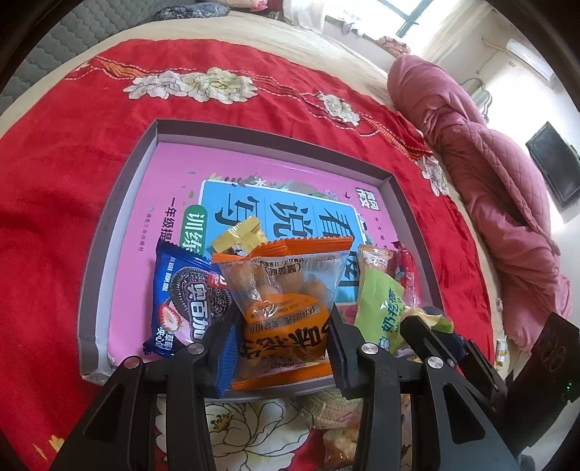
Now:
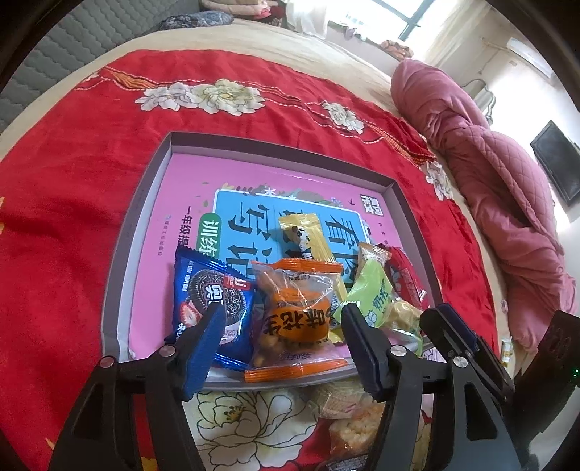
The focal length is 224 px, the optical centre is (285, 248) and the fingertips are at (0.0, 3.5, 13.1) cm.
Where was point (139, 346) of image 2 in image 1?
[118, 352]
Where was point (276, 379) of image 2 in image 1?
[264, 388]
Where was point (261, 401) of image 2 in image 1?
[251, 409]
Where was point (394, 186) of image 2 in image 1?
[391, 179]
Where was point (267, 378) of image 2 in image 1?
[255, 386]
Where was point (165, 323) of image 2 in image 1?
[145, 326]
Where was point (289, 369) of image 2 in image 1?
[279, 376]
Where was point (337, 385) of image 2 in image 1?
[332, 393]
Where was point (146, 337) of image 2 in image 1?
[126, 342]
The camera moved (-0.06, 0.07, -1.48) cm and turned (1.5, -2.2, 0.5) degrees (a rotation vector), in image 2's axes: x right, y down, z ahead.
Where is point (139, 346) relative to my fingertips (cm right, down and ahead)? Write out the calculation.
In image 1: (118, 352)
Lens distortion: too large to triangulate
Depth by eye ≈ 11.7 cm
Right of the camera ≈ -9.8 cm
Down from the camera ≈ 6.6 cm
From the fingertips = (right, down, depth) − fingertips = (-9.8, 6.6, 11.7) − (0.0, 3.5, 13.1) = (-9.8, 3.1, -1.4) cm
Would the fingertips close on that exact spot? no
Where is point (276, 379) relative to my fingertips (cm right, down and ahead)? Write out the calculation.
In image 1: (264, 388)
Lens distortion: too large to triangulate
Depth by eye ≈ 12.4 cm
Right of the camera ≈ -0.6 cm
Down from the camera ≈ 8.3 cm
From the fingertips = (right, down, depth) − fingertips = (-0.6, 8.3, 12.4) − (0.0, 3.5, 13.1) = (-0.6, 4.8, -0.7) cm
Would the fingertips close on that exact spot? no
